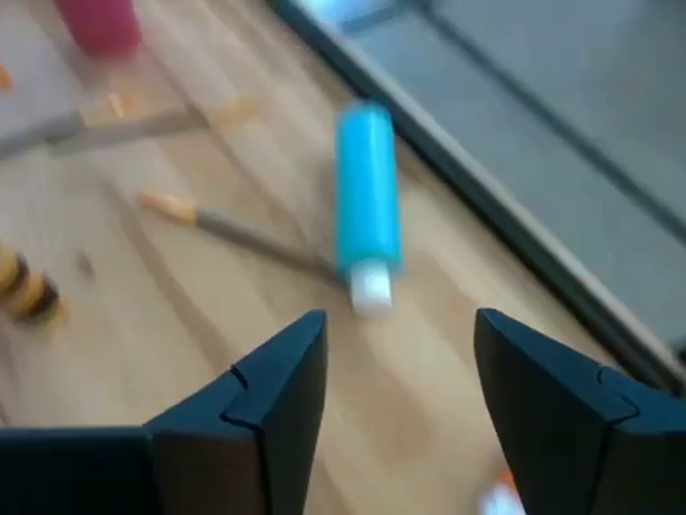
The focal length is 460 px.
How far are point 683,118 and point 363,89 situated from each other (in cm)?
178.5

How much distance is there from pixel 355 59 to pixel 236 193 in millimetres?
184

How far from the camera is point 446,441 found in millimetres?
306

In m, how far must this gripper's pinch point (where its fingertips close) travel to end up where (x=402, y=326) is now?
0.237

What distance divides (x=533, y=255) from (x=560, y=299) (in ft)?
0.132

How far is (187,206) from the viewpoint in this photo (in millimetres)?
382

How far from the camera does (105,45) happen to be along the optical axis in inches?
17.55

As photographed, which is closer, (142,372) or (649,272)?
(142,372)

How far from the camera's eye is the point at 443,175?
0.401 meters

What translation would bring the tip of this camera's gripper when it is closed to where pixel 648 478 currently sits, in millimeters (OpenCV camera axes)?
(18, 8, -58)

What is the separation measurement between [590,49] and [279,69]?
1.844 metres

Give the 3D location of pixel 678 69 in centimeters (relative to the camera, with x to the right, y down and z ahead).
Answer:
(135.4, -75.9, 178.3)

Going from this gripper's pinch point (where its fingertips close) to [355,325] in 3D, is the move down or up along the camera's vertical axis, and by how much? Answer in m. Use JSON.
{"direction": "down", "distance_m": 0.032}

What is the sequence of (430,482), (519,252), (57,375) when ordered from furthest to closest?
1. (519,252)
2. (57,375)
3. (430,482)

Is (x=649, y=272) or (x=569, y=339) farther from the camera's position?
(x=649, y=272)

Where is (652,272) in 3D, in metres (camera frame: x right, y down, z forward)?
(0.928, 0.045, 1.338)

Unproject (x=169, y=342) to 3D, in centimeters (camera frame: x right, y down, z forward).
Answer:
(-12.0, 5.9, 33.0)

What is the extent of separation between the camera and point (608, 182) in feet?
4.906

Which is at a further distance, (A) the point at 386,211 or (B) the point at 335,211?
(B) the point at 335,211

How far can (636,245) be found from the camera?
4.530ft

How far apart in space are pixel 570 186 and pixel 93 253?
1.474m

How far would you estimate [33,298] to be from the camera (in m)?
0.303

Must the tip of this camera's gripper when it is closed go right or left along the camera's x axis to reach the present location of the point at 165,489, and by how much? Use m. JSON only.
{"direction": "left", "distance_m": 0.030}

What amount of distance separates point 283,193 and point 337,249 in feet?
0.275

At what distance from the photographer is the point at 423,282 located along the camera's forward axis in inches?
14.17

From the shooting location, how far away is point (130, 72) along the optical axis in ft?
1.477

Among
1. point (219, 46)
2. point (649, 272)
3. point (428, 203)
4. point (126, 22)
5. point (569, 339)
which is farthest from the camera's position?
point (649, 272)
